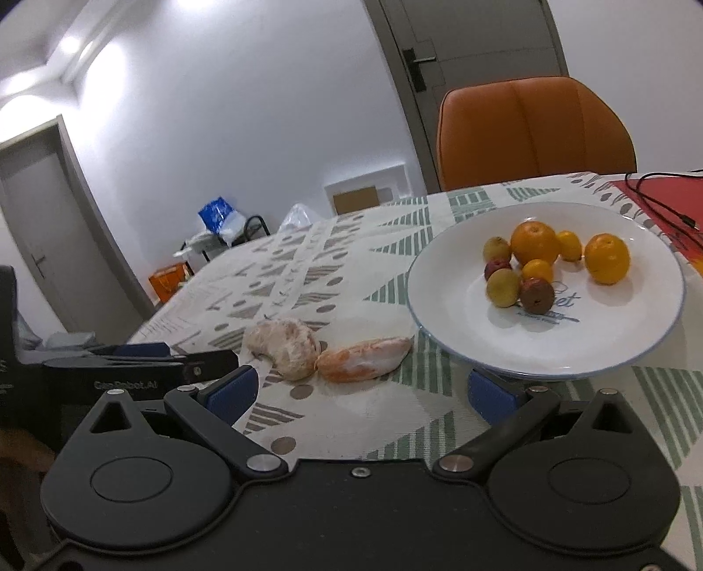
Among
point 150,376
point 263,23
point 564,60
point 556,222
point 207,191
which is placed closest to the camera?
point 150,376

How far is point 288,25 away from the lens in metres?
1.25

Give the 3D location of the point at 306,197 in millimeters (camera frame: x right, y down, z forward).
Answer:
(-309, -529, 1809)

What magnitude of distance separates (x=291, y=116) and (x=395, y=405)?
1734 mm

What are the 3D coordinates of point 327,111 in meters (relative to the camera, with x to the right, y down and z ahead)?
(-0.175, -0.921, 1.509)

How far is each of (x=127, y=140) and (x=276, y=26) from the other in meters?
1.40

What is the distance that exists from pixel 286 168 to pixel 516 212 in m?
1.68

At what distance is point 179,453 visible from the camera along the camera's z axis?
54 mm

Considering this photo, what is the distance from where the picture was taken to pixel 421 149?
1521 mm

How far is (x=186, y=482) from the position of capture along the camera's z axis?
0.05m

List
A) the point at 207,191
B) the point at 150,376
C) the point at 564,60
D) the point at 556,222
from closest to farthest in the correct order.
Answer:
the point at 150,376, the point at 556,222, the point at 564,60, the point at 207,191

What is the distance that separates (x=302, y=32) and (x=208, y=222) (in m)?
1.20

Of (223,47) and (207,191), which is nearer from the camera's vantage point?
(223,47)

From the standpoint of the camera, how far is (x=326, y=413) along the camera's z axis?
0.20 m

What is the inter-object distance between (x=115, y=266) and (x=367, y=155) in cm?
218.4

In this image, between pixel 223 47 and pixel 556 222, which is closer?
pixel 556 222

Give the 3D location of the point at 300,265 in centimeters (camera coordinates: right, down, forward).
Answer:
(-7.5, -3.2, 40.5)

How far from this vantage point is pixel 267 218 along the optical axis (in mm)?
1926

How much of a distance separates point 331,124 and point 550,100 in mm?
1225

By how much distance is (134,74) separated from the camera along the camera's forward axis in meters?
1.46

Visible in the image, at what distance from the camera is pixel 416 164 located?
5.181 ft

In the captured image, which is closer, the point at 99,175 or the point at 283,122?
the point at 283,122

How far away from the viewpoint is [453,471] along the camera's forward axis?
5.4 cm
